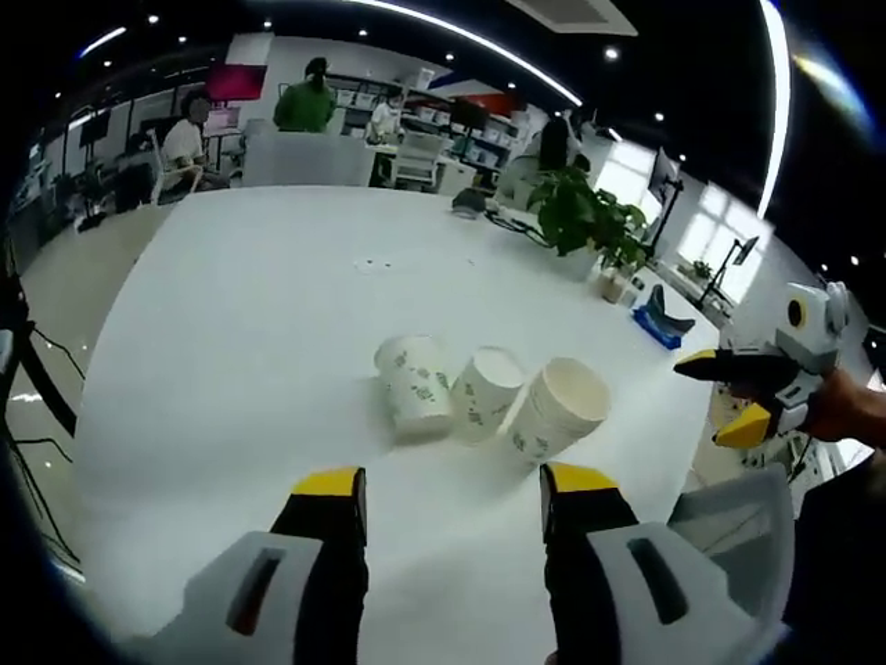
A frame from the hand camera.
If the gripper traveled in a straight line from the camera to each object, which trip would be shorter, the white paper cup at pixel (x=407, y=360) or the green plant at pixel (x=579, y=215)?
The white paper cup.
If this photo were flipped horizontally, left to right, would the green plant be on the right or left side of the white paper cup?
Left.
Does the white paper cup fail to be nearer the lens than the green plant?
No.
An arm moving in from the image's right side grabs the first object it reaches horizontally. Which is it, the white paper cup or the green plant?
The green plant.
